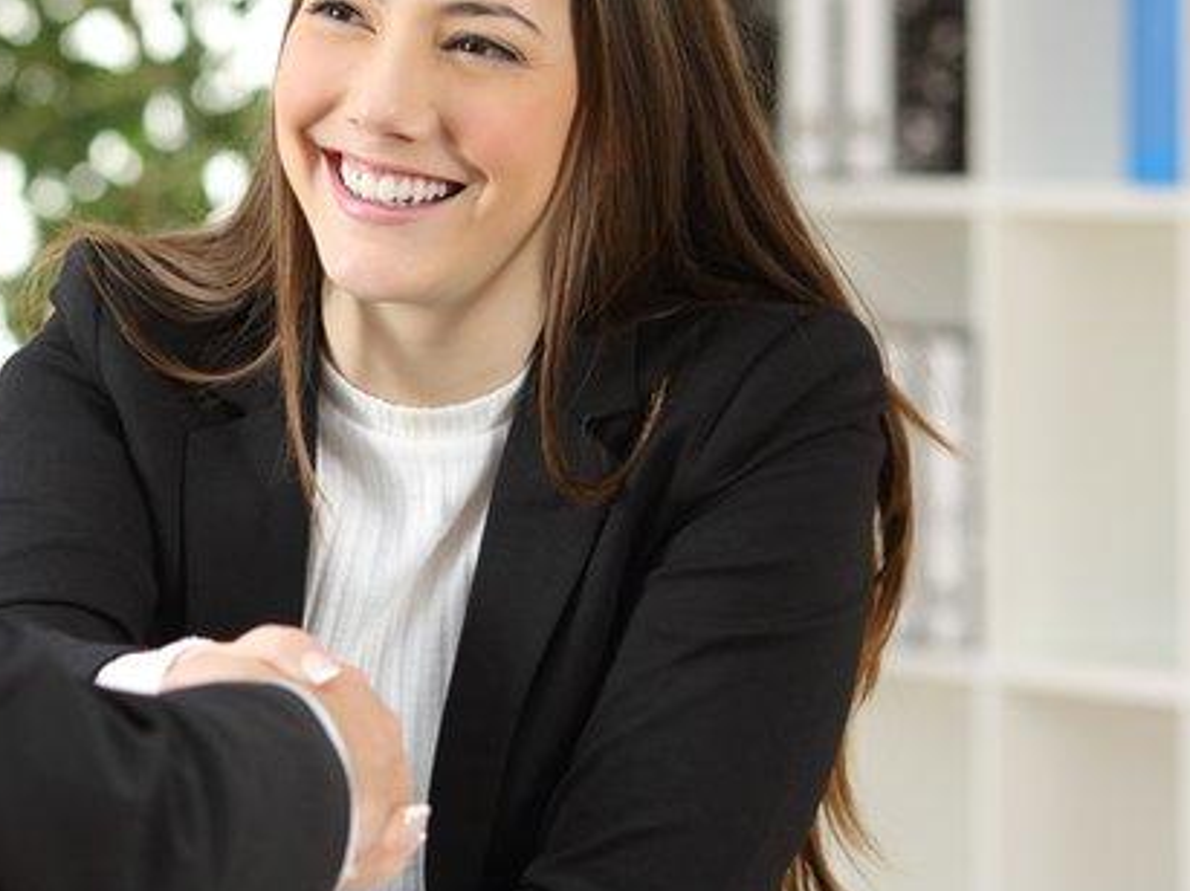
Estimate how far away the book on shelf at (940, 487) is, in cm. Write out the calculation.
Edge pixels: (928, 325), (944, 651)
Actual size ~ 36.8 cm
Size in the image = sqrt((944 - 928)**2 + (651 - 325)**2) = 326 px
Focal length ~ 6580 px
Distance = focal length * actual size / size in the image = 6580 * 36.8 / 326 = 742.8 cm
